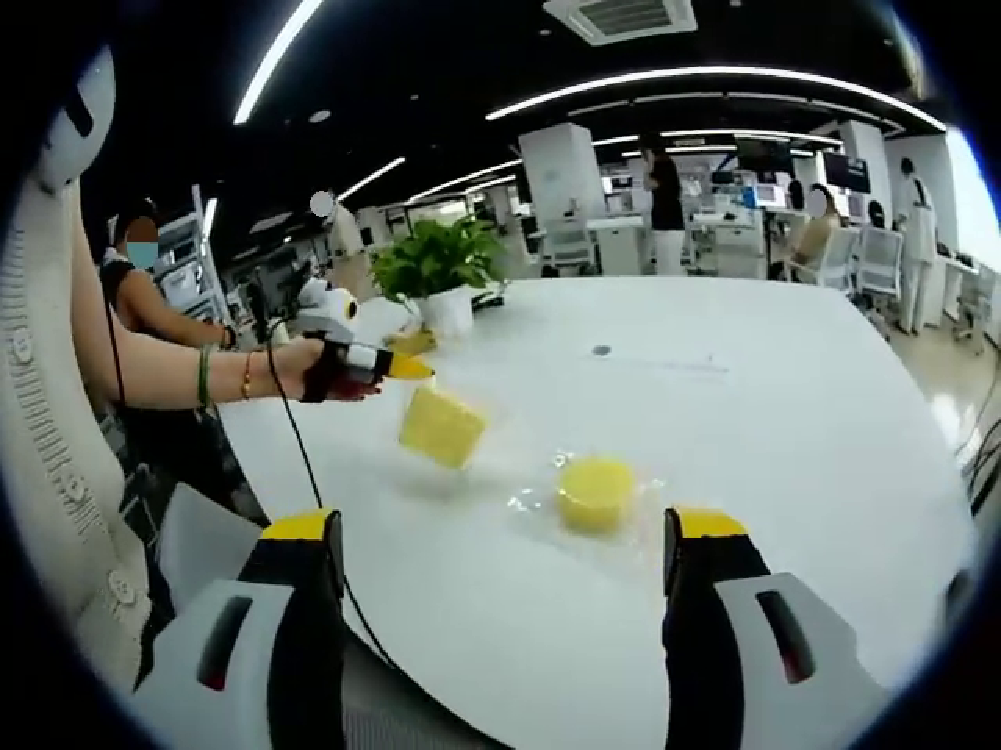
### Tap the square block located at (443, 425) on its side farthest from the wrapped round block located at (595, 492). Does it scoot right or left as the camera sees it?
right

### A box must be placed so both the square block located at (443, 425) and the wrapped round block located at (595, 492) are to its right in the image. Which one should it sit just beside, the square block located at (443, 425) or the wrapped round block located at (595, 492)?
the square block

